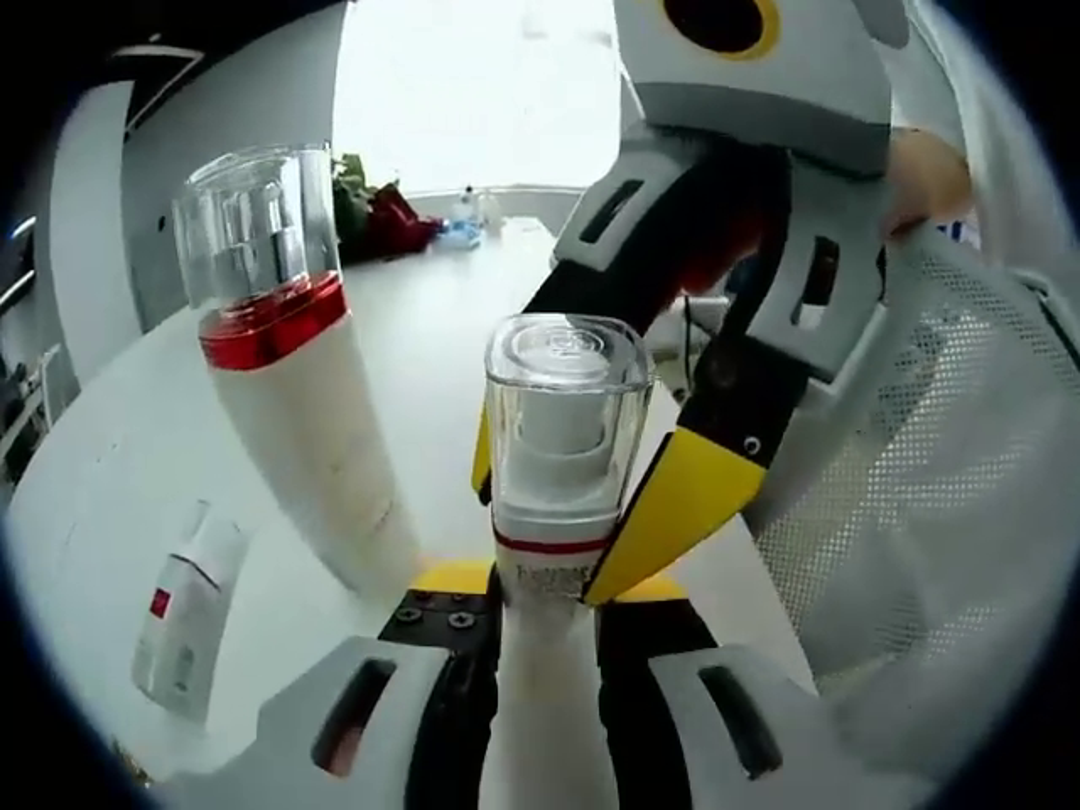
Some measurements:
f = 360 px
Q: How wide does the hand have to open to take the small white bottle located at column 564, row 442? Answer in a sentence.
A: It measures about 3.0 cm.
Q: What is the distance between the camera and the small white bottle located at column 564, row 442? Tell me briefly.
A: 6.4 cm.
Q: Which of the two, the tall white pump bottle located at column 296, row 380 or the table located at column 431, row 304, is further from the camera? Answer in a sentence.
A: The more distant is the table.
